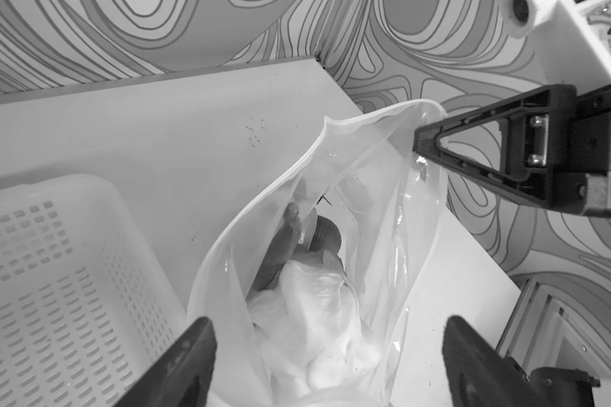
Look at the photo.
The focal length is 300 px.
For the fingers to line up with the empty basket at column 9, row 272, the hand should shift thirty-two centimetres left.
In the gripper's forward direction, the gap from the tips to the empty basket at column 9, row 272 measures seventeen centimetres.
